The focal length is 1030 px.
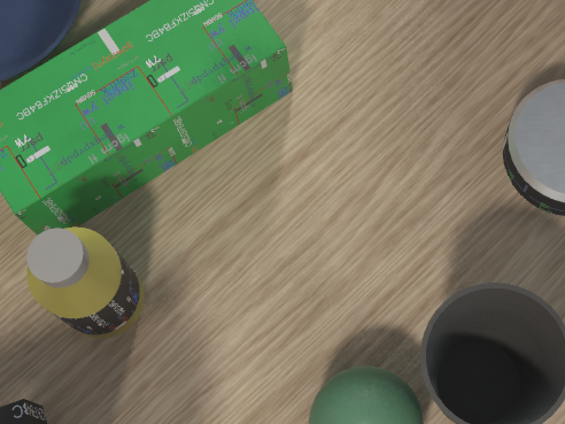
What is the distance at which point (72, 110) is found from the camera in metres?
0.630

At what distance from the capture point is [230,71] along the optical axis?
0.630 m

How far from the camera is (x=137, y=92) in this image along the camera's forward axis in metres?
0.630

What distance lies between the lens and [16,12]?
0.726m

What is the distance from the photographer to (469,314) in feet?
1.913

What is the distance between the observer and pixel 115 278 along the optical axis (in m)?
0.589

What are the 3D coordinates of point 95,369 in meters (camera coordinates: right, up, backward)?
(-0.116, -0.098, -0.652)

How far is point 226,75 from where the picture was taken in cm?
62.9

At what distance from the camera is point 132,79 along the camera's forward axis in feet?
2.076

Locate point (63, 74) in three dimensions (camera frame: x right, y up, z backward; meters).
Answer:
(-0.133, 0.084, -0.637)
